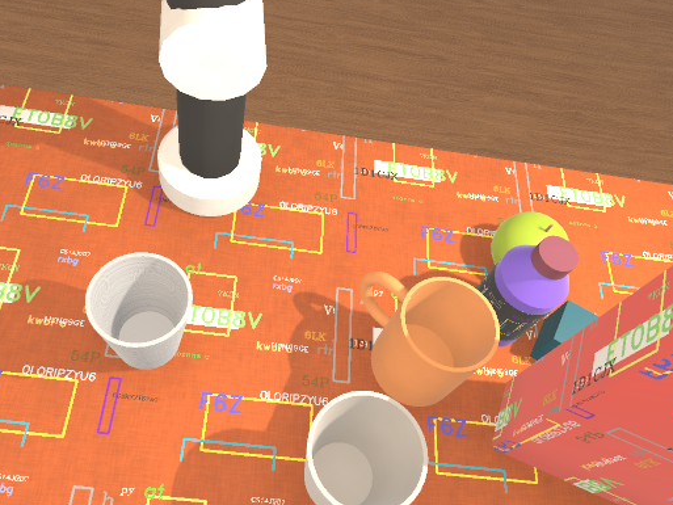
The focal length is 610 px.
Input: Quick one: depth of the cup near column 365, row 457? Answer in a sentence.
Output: The distance from the camera to the cup near column 365, row 457 is 469mm.
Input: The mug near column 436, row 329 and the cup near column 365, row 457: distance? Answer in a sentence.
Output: A string stretched from the mug near column 436, row 329 to the cup near column 365, row 457 would measure 125mm.
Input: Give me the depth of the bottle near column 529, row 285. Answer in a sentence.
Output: From the lens, the bottle near column 529, row 285 is about 467mm away.
